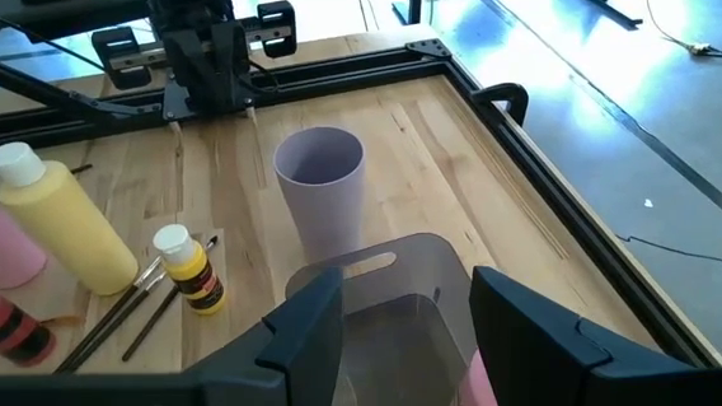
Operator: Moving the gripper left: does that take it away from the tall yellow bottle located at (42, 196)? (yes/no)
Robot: No.
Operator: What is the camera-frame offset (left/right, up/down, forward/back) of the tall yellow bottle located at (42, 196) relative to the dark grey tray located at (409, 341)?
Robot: 11.2 inches left, then 5.0 inches up, then 2.3 inches back.
